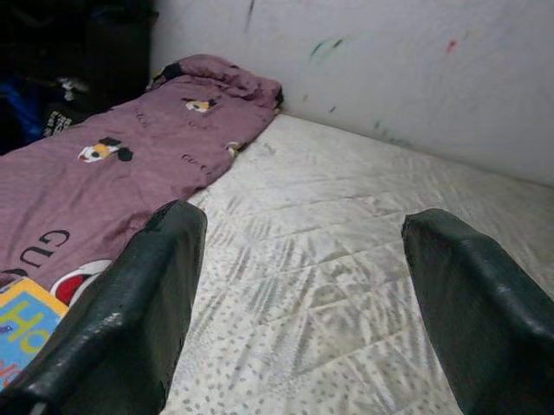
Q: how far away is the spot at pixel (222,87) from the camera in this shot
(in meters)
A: 1.300 m
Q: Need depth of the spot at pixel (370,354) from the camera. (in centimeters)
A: 51.9 cm
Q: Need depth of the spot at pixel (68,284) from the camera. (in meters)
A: 0.491 m
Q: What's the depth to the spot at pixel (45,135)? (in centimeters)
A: 116.0 cm
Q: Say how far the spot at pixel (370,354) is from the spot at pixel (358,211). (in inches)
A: 15.8 in
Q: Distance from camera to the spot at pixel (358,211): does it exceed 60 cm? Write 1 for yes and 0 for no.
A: 1
